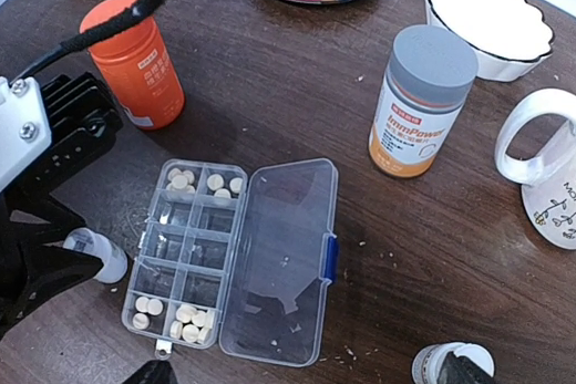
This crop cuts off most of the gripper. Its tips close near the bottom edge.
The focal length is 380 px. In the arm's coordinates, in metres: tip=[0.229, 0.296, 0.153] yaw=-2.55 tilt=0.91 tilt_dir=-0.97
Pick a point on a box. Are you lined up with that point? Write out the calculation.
Box: pixel (253, 257)
Going straight down, the gripper lands at: (312, 375)
Gap right in the image: about -0.037 m
Gap up in the image: about 0.077 m
Image right, in the arm's axes = (cos(yaw), sin(yaw)) = (cos(-2.55), sin(-2.55)) = (-0.830, -0.558)
Image up, in the arm's axes = (-sin(yaw), cos(yaw)) = (0.558, -0.830)
Move = gap right * image right + gap up * image up = -0.037 * (-0.830, -0.558) + 0.077 * (0.558, -0.830) = (0.074, -0.043) m
Target = tip + move = (0.229, 0.296) + (0.074, -0.043) = (0.303, 0.253) m
Distance to move = sqrt(0.074^2 + (-0.043)^2) = 0.086 m
Lined up (within 0.02 m)? 0.086 >= 0.02, so no
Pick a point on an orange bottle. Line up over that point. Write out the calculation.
Orange bottle: pixel (134, 63)
Going straight down, the gripper lands at: (312, 375)
Gap right in the image: about -0.116 m
Gap up in the image: about 0.189 m
Image right, in the arm's axes = (cos(yaw), sin(yaw)) = (cos(-2.55), sin(-2.55)) = (-0.830, -0.558)
Image up, in the arm's axes = (-sin(yaw), cos(yaw)) = (0.558, -0.830)
Move = gap right * image right + gap up * image up = -0.116 * (-0.830, -0.558) + 0.189 * (0.558, -0.830) = (0.202, -0.092) m
Target = tip + move = (0.229, 0.296) + (0.202, -0.092) = (0.431, 0.204) m
Distance to move = sqrt(0.202^2 + (-0.092)^2) = 0.222 m
Already lined up (within 0.02 m)? 0.222 >= 0.02, so no
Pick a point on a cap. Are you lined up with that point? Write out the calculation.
Cap: pixel (432, 62)
Going straight down, the gripper lands at: (312, 375)
Gap right in the image: about 0.072 m
Gap up in the image: about 0.152 m
Image right, in the arm's axes = (cos(yaw), sin(yaw)) = (cos(-2.55), sin(-2.55)) = (-0.830, -0.558)
Image up, in the arm's axes = (-sin(yaw), cos(yaw)) = (0.558, -0.830)
Move = gap right * image right + gap up * image up = 0.072 * (-0.830, -0.558) + 0.152 * (0.558, -0.830) = (0.025, -0.166) m
Target = tip + move = (0.229, 0.296) + (0.025, -0.166) = (0.254, 0.130) m
Distance to move = sqrt(0.025^2 + (-0.166)^2) = 0.168 m
Lined up (within 0.02 m)? 0.168 >= 0.02, so no
